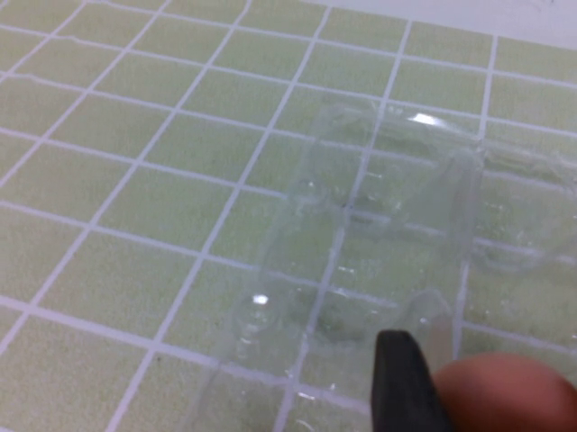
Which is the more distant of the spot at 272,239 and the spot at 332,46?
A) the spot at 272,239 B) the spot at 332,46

B) the spot at 332,46

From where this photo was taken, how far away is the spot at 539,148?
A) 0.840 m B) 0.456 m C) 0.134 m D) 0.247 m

D) 0.247 m

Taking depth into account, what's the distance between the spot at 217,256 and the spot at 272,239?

0.022 m

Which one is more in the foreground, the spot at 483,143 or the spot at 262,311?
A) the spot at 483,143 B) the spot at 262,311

B) the spot at 262,311

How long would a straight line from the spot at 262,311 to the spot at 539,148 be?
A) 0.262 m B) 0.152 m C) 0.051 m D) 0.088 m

B) 0.152 m

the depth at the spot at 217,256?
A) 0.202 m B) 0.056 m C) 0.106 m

A) 0.202 m

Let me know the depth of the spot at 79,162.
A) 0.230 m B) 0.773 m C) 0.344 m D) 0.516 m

A) 0.230 m

